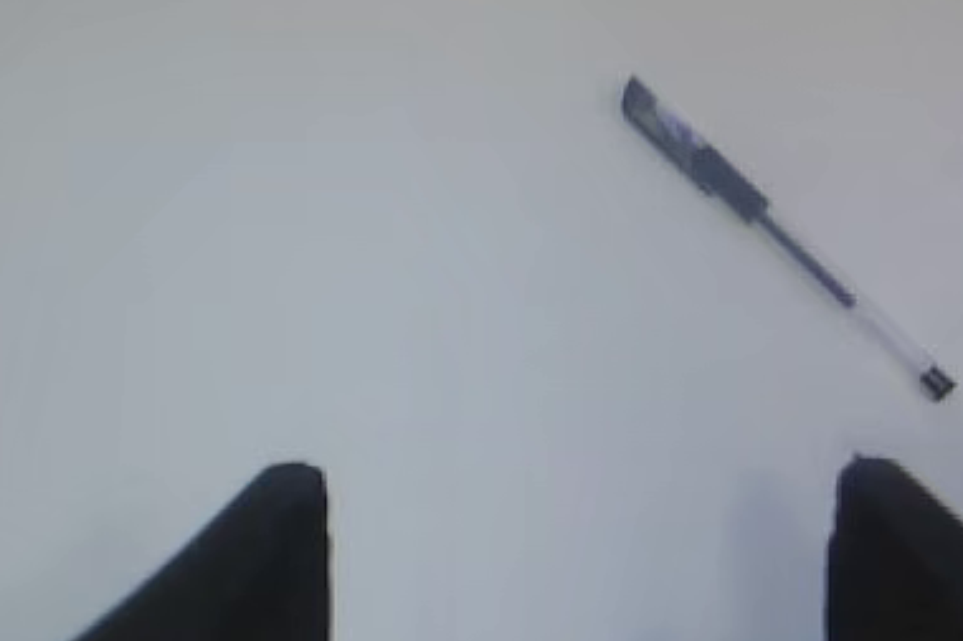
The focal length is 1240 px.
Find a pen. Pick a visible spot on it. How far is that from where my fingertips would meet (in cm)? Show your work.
Where the fingertips would meet: pixel (579, 549), depth ~ 12.0 cm
Pen: pixel (665, 130), depth ~ 43.3 cm
Ahead = object depth - fingertip depth = 43.3 - 12.0 = 31.3 cm
Right of the fingertips ~ 3.6 cm
Down from the fingertips ~ -6.3 cm
Distance = sqrt(ahead**2 + right**2 + down**2) = sqrt(31.3**2 + 3.6**2 + (-6.3)**2) = 32.1 cm
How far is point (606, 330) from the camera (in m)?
0.395
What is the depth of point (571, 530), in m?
0.360
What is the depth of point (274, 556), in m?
0.100
